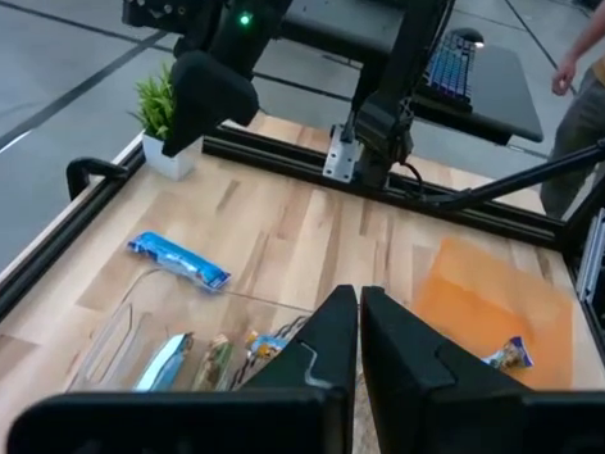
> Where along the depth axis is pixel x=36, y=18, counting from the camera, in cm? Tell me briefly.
Around 280 centimeters.
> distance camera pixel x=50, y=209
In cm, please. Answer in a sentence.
Its depth is about 165 centimeters.
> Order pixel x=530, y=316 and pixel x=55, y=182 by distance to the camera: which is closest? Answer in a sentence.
Pixel x=530, y=316 is nearer.
